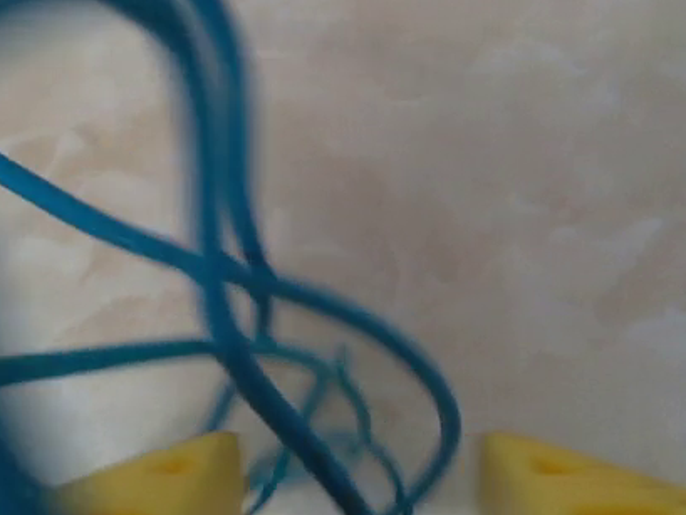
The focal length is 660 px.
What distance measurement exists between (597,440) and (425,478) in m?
0.033

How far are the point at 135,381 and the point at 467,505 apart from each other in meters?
0.065

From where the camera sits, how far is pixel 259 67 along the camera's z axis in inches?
4.78

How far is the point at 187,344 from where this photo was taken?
0.406 ft

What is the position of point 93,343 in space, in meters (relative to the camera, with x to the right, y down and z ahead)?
(-0.046, 0.016, 0.124)

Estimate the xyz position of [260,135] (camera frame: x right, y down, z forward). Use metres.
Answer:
(-0.015, -0.023, 0.122)

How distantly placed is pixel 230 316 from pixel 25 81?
59 mm

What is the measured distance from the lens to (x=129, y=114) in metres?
0.122

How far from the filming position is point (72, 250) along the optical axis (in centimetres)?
12.4

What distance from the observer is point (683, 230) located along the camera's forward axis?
121mm

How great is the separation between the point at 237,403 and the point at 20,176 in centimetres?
5.8

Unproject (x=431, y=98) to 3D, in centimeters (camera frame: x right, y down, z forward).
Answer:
(1.7, -3.0, 12.1)

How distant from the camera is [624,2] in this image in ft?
0.392

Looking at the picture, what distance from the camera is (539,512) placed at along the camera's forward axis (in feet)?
0.227

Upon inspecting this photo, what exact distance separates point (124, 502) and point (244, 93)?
0.246 ft

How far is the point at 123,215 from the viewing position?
0.123 m

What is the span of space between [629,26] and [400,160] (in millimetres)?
50

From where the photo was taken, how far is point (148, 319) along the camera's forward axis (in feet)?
0.406
